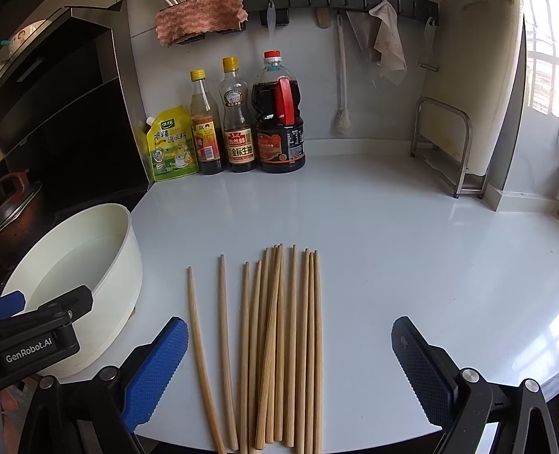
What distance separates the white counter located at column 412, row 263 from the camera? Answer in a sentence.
The camera sees the white counter located at column 412, row 263 at a depth of 28.9 cm.

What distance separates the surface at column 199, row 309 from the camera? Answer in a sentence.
The camera sees the surface at column 199, row 309 at a depth of 26.6 cm.

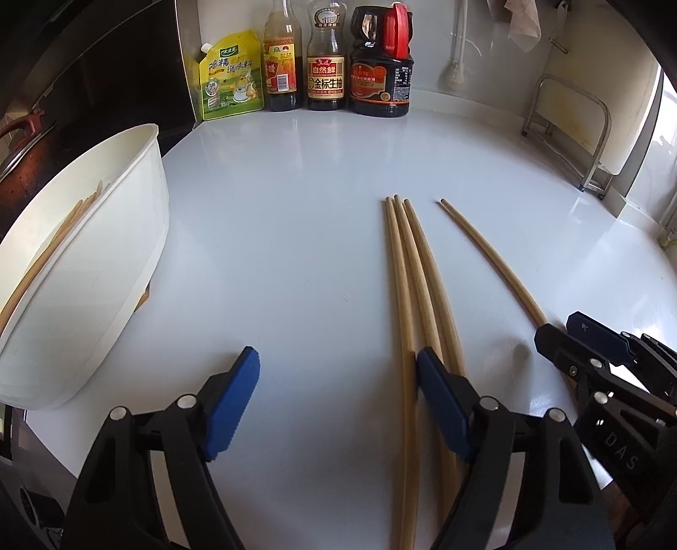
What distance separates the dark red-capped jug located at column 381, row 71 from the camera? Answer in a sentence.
The camera sees the dark red-capped jug located at column 381, row 71 at a depth of 27.8 cm.

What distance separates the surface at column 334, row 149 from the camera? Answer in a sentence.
The camera sees the surface at column 334, row 149 at a depth of 25.9 cm.

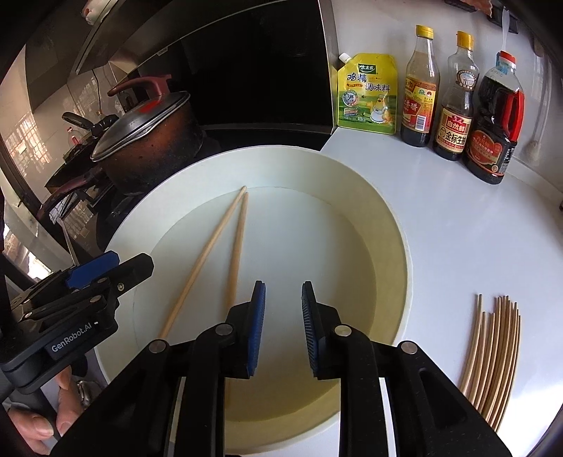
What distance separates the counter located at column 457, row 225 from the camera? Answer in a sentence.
The camera sees the counter located at column 457, row 225 at a depth of 22.0 cm.

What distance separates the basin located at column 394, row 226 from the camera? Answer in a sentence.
The camera sees the basin located at column 394, row 226 at a depth of 14.3 cm.

